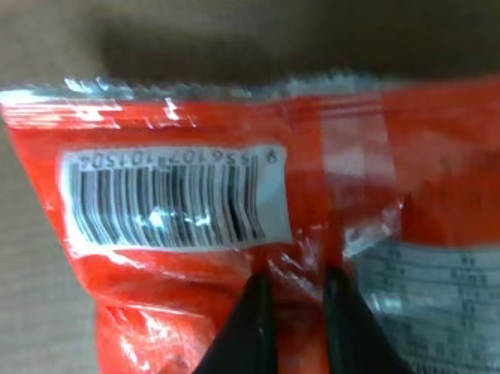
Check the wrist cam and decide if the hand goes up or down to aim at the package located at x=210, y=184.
It's up.

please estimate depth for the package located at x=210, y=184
The depth is 3.7 inches.

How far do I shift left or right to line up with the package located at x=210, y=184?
0.6 inches to the left, approximately.

